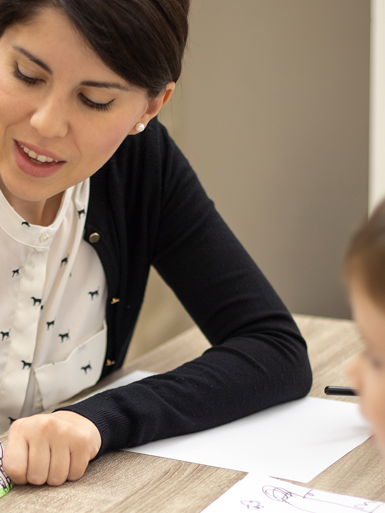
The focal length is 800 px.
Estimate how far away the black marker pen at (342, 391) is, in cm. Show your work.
Opposite edges: (324, 390), (356, 391)
Real span across the line of sight ~ 4.2 cm
Span in the image = sqrt((356 - 324)**2 + (391 - 390)**2) = 32 px
Distance = focal length * real span / span in the image = 800 * 4.2 / 32 = 105.0 cm
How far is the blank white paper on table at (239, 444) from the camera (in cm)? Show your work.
Opposite edges: (129, 449), (370, 432)
Real span across the line of sight ~ 27.5 cm
Span in the image = sqrt((370 - 129)**2 + (449 - 432)**2) = 242 px
Distance = focal length * real span / span in the image = 800 * 27.5 / 242 = 90.9 cm
